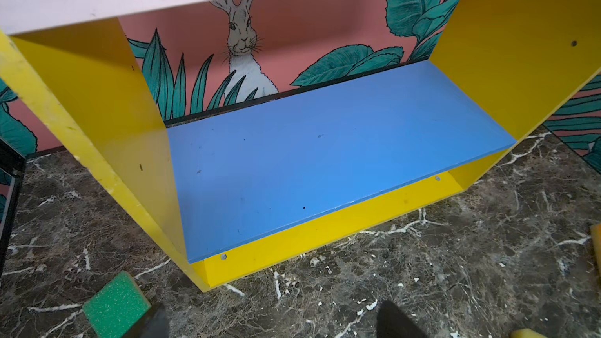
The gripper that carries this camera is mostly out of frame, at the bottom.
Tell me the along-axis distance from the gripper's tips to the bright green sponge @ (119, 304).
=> 20.3 cm
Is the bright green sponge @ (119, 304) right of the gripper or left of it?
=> left
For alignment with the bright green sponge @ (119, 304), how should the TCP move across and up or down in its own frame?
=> left by 21.9 cm / down by 25.9 cm
